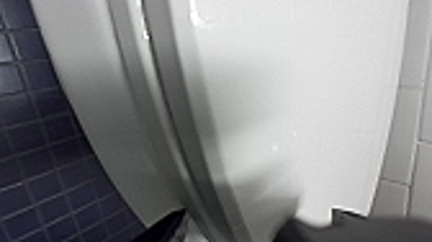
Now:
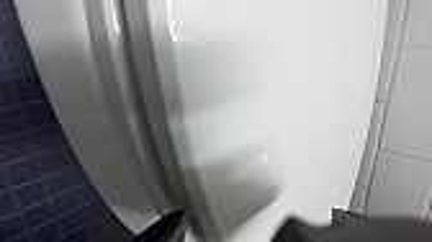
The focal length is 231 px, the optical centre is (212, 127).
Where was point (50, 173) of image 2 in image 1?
[72, 186]
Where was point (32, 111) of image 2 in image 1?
[53, 125]
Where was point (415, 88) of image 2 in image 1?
out of view
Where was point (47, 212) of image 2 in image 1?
[71, 225]
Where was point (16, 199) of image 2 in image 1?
[41, 213]
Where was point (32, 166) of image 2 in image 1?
[55, 179]
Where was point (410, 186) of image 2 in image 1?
out of view
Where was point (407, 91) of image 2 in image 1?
out of view
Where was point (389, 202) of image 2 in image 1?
out of view
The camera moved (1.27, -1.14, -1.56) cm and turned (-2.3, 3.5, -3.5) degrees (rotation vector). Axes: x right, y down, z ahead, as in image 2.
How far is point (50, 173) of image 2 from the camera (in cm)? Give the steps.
Match in image 1: (72, 186)
Lens distortion: small
Corrected for the turn = (72, 186) rotated by (2.3, -3.5, 3.5) degrees = (50, 169)
Parallax in y = 169 - 173 = -4 px, too small to triangulate
Depth ≈ 48.9 cm
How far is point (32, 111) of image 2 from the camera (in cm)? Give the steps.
Match in image 1: (53, 125)
Lens distortion: small
Corrected for the turn = (53, 125) rotated by (2.3, -3.5, 3.5) degrees = (32, 105)
Parallax in y = 105 - 111 = -6 px, too small to triangulate
Depth ≈ 44.9 cm
